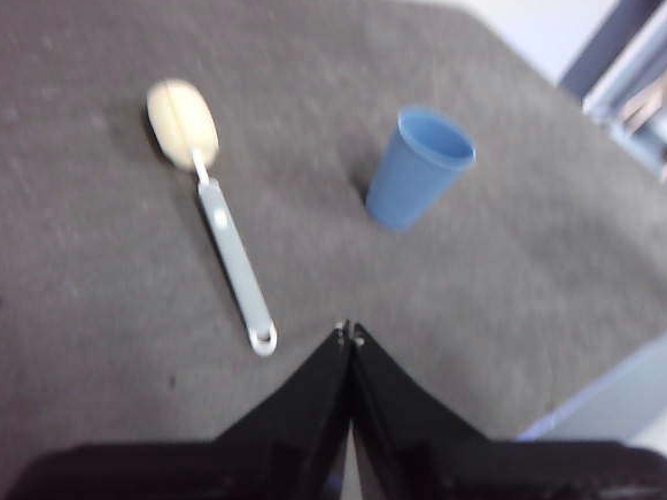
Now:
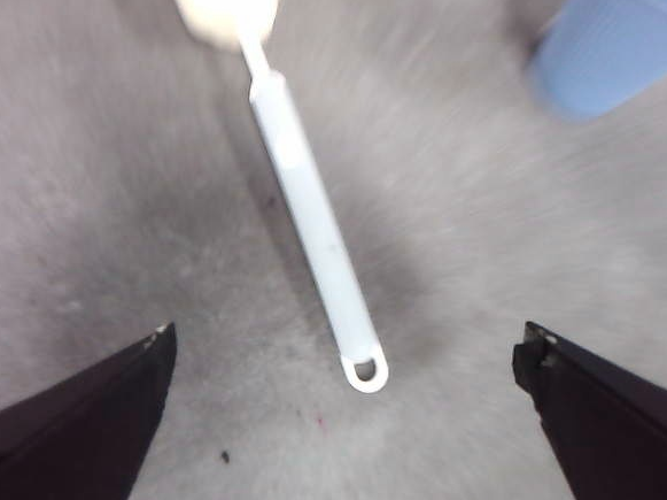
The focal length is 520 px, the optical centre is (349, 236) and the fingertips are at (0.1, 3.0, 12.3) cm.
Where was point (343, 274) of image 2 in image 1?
[251, 284]
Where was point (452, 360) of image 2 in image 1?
[315, 342]
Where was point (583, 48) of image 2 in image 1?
[389, 184]
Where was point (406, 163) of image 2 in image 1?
[290, 239]
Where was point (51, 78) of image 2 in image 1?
[66, 172]
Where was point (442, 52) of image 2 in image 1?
[313, 187]
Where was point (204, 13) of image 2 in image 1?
[175, 144]
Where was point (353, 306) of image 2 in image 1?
[257, 301]
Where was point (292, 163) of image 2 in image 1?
[222, 226]
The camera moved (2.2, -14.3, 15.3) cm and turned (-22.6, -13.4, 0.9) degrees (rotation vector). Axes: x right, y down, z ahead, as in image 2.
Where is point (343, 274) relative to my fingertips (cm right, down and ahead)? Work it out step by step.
In image 1: (251, 284)
Lens distortion: small
Corrected for the turn = (251, 284) rotated by (22.6, 13.4, -0.9) degrees = (373, 74)
Parallax in y = 74 - 274 = -200 px
Pixels from centre = 74 - 236 = -162 px
Depth = (focal length × move down - pixels from centre × move ahead) / parallax = (520 × (-14.3) - (-162) × 15.3) / (-200) = (-7436 - (-2478.6)) / (-200) = -4957.4 / (-200) = 24.8 cm
Right of the camera = (x - centre x) × depth / focal length = (343 - 349) × 24.8 / 520 = -0.3 cm
Down from the camera = (y - centre y) × depth / focal length = (274 - 236) × 24.8 / 520 = 1.8 cm
From the fingertips = (right, down, depth) - fingertips = (-0.3, 1.8, 24.8) - (0.1, 3.0, 12.3) = (-0.4, -1.2, 12.5) cm
Between the fingers? no
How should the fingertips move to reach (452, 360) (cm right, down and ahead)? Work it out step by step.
In image 1: (315, 342)
Lens distortion: small
Corrected for the turn = (315, 342) rotated by (22.6, 13.4, -0.9) degrees = (439, 133)
Parallax in y = 133 - 360 = -227 px
Pixels from centre = 133 - 236 = -103 px
Depth = (focal length × move down - pixels from centre × move ahead) / parallax = (520 × (-14.3) - (-103) × 15.3) / (-227) = (-7436 - (-1575.9)) / (-227) = -5860.1 / (-227) = 25.8 cm
Right of the camera = (x - centre x) × depth / focal length = (452 - 349) × 25.8 / 520 = 5.1 cm
Down from the camera = (y - centre y) × depth / focal length = (360 - 236) × 25.8 / 520 = 6.2 cm
From the fingertips = (right, down, depth) - fingertips = (5.1, 6.2, 25.8) - (0.1, 3.0, 12.3) = (5.0, 3.2, 13.5) cm
Between the fingers? no
